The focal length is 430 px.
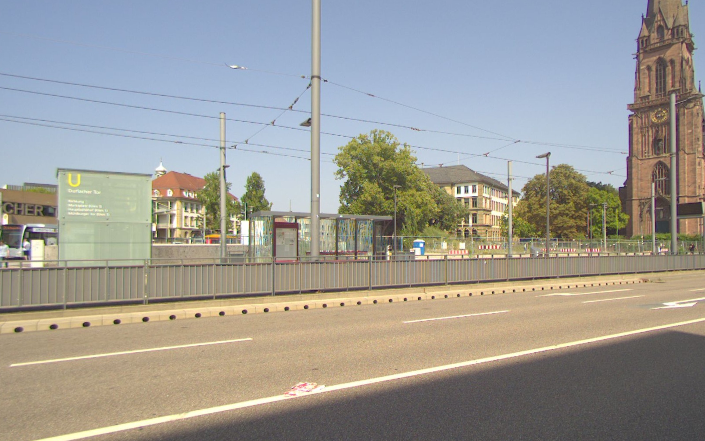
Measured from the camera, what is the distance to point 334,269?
11.7m

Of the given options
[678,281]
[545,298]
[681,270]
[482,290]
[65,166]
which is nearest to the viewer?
[545,298]

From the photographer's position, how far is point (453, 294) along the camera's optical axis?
42.1 ft

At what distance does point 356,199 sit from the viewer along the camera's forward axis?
7368 centimetres

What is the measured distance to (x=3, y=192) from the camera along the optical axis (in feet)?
174

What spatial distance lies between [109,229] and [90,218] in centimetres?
79

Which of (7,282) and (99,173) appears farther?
(99,173)

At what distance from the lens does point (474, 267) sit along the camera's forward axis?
1438 centimetres

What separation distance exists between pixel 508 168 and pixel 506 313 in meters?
24.1

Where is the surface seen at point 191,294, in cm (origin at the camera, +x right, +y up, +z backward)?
(-379, -168, -1033)

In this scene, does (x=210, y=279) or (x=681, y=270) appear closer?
(x=210, y=279)

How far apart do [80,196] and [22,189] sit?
47.4 m

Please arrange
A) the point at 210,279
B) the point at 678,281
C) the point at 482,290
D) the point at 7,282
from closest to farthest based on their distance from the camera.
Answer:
the point at 7,282 → the point at 210,279 → the point at 482,290 → the point at 678,281

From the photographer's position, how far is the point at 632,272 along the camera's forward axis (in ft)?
62.9

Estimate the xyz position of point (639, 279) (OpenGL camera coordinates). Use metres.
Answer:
(12.15, -2.37, -17.72)

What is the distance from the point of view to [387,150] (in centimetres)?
7678

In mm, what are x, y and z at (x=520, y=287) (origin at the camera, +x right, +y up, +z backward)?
(5652, -2175, -14220)

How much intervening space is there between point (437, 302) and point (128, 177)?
1513cm

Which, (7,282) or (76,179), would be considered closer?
(7,282)

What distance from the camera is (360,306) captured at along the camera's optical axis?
10.1 metres

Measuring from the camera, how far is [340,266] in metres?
11.8

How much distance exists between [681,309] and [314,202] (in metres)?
8.82

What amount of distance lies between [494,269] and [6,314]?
1312cm
